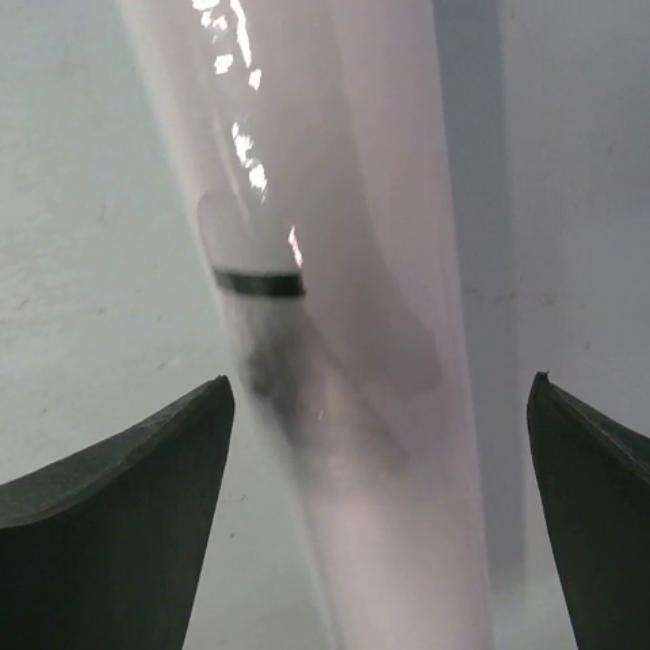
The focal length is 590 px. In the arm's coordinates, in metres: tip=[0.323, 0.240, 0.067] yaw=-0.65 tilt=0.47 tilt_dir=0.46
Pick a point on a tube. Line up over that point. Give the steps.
Tube: at (347, 271)
Where the gripper would land: (345, 309)
Gap right in the image ≈ 0.002 m
Gap up in the image ≈ 0.013 m
Image right, in the arm's axes = (cos(yaw), sin(yaw)) = (cos(-0.65), sin(-0.65)) = (0.796, -0.605)
Image up, in the arm's axes = (-sin(yaw), cos(yaw)) = (0.605, 0.796)
Move = gap right · image right + gap up · image up = 0.002 · (0.796, -0.605) + 0.013 · (0.605, 0.796) = (0.009, 0.009) m
Target = tip + move = (0.323, 0.240) + (0.009, 0.009) = (0.332, 0.249) m
Length of the move = √(0.009² + 0.009²) = 0.013 m
Lined up before the move (within 0.02 m)? 0.013 < 0.02, so yes
